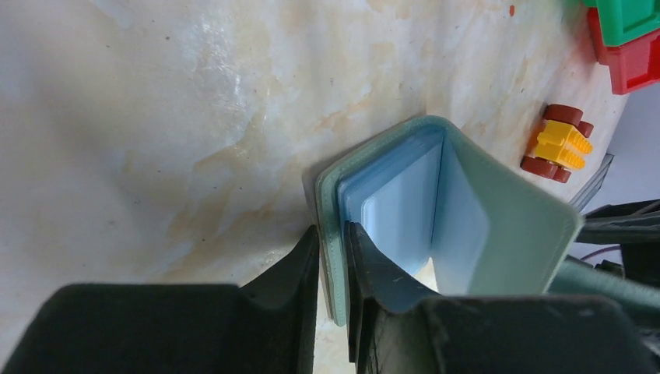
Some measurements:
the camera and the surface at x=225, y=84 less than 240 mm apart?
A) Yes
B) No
A
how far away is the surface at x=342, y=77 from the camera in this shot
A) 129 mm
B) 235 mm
A
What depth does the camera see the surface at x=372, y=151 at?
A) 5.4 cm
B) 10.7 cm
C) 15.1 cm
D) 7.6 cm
C
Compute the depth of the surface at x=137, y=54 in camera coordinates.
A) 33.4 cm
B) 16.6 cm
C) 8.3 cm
C
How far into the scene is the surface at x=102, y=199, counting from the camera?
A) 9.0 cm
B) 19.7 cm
A
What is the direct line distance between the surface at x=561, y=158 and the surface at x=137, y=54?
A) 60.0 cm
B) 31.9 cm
B
